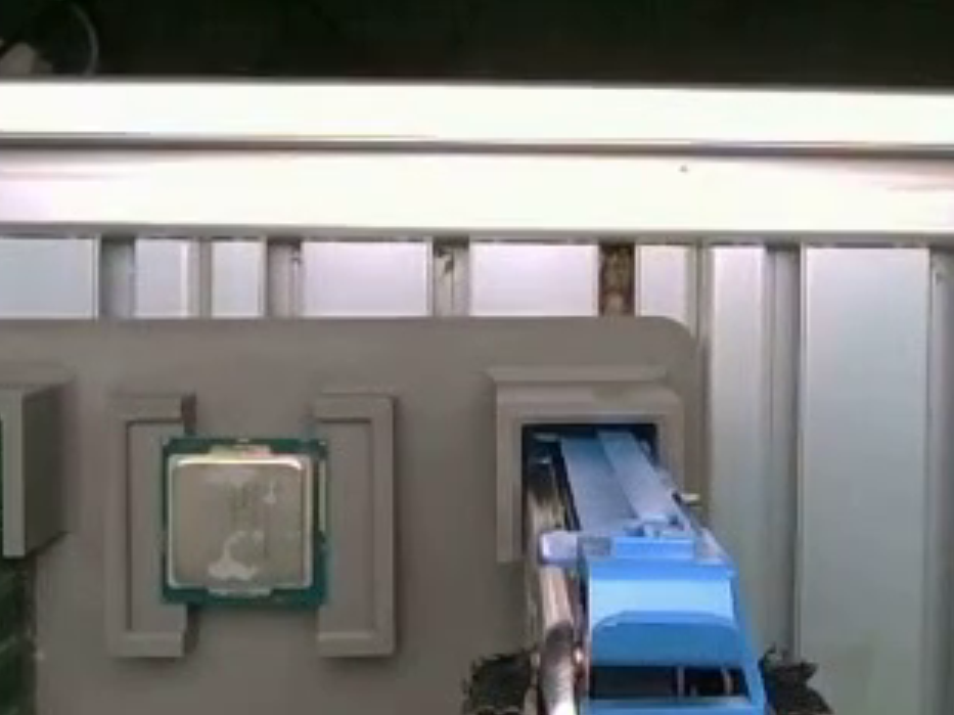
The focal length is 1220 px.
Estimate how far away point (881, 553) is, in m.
0.292
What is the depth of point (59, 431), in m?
0.274
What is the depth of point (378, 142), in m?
0.290
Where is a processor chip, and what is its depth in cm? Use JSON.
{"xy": [240, 498], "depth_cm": 26.9}
